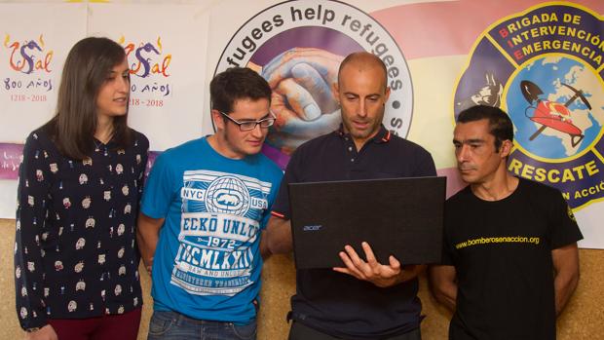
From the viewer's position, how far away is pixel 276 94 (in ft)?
7.61

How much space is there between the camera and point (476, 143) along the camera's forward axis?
1991mm

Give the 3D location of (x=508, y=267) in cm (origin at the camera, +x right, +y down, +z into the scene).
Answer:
(69, 33, 191)

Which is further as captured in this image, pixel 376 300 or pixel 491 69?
pixel 491 69

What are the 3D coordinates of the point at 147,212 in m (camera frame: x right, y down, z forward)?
(-0.54, 0.15, 1.99)

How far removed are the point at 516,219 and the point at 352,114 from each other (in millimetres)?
672

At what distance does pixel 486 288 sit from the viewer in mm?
1927

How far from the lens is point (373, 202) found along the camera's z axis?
152 cm

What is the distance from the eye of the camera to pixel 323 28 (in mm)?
2293

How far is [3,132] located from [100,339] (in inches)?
42.4

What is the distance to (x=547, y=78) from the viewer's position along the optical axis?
221 centimetres

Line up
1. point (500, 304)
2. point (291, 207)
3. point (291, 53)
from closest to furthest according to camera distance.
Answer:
1. point (291, 207)
2. point (500, 304)
3. point (291, 53)

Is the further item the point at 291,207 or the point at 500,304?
the point at 500,304

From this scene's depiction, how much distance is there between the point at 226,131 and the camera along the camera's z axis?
1956 millimetres

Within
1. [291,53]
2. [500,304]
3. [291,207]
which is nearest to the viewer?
[291,207]

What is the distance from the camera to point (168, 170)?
1970mm

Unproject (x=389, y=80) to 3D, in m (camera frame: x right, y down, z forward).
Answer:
(0.35, -0.35, 2.27)

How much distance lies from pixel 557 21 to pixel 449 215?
0.88 meters

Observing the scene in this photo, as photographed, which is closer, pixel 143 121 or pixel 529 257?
pixel 529 257

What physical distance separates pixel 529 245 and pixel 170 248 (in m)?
1.21

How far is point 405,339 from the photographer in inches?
69.9

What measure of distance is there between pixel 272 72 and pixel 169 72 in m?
0.43

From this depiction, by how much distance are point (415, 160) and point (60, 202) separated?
1142mm
